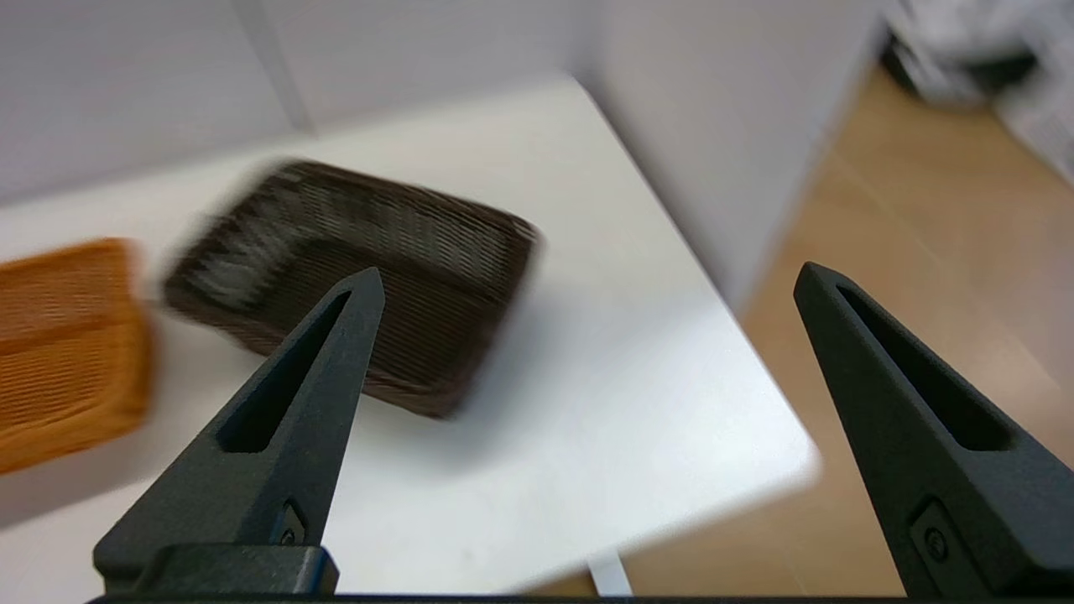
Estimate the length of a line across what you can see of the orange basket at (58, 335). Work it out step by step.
Physical span ≈ 19.6 cm
Opposite edges: (78, 244), (78, 452)
Span in pixels = 452 - 244 = 208 px
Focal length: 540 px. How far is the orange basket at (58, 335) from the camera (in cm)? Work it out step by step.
Depth = focal length * physical span / span in pixels = 540 * 19.6 / 208 = 50.9 cm
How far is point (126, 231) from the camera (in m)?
0.643
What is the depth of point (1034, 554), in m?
0.064
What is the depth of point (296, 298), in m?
0.562
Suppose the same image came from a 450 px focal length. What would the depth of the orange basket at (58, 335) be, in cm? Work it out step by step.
Depth = focal length * physical span / span in pixels = 450 * 19.6 / 208 = 42.4 cm
